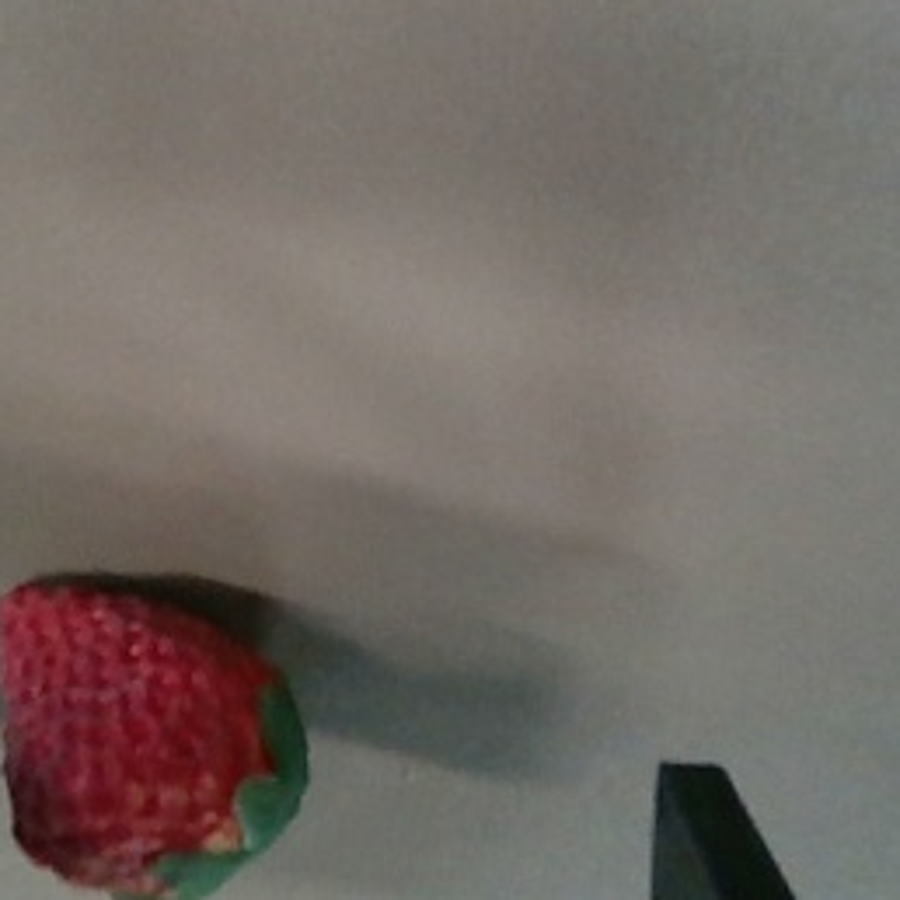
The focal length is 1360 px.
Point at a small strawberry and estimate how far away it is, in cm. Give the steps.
Pixel: (158, 755)
Edges: (6, 749), (302, 729)
Apparent size = sqrt((302 - 6)^2 + (749 - 729)^2) = 297 px
Physical size: about 3.2 cm
Depth = focal length * physical size / apparent size = 1360 * 3.2 / 297 = 14.7 cm
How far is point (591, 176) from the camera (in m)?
0.136
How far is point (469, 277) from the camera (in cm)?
14.1
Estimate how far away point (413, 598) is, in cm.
15.9
